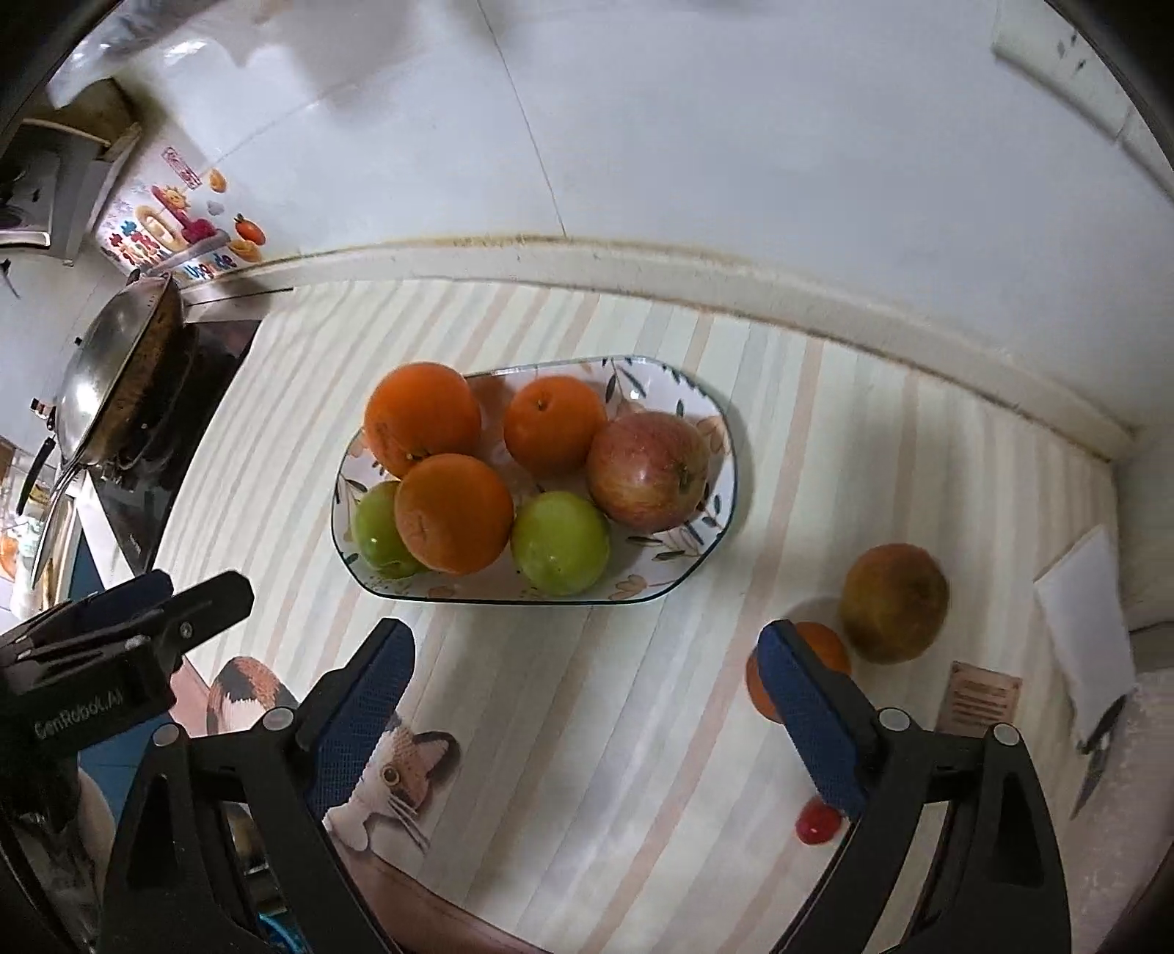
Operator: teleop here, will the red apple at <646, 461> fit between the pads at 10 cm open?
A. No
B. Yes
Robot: B. Yes
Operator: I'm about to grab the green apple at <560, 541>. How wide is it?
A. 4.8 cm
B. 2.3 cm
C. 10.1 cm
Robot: A. 4.8 cm
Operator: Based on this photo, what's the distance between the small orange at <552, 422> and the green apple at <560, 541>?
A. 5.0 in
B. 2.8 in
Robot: B. 2.8 in
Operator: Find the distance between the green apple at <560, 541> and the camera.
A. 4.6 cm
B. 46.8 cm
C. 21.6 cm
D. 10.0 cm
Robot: C. 21.6 cm
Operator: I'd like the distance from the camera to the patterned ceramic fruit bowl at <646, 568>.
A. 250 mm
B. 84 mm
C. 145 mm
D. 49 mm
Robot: A. 250 mm
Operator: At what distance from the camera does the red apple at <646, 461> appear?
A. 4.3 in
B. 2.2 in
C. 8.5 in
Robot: C. 8.5 in
